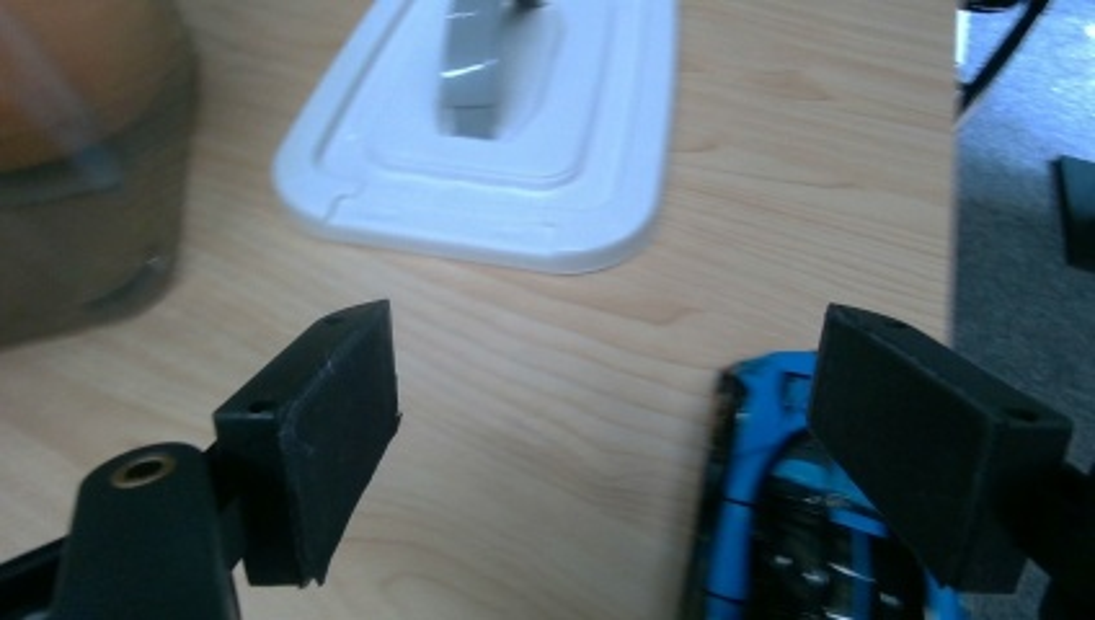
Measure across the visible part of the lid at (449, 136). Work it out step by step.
Physical span ≈ 17.3 cm
Opposite edges: (287, 136), (667, 136)
Span in pixels = 667 − 287 = 380 px
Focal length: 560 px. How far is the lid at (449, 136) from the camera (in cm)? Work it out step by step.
Depth = focal length × physical span ÷ span in pixels = 560 × 17.3 ÷ 380 = 25.5 cm
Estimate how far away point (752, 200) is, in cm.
24.8
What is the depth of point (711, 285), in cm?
22.2
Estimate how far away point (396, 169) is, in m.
0.25
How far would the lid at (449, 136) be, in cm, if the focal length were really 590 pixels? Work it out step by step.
Depth = focal length × physical span ÷ span in pixels = 590 × 17.3 ÷ 380 = 26.9 cm
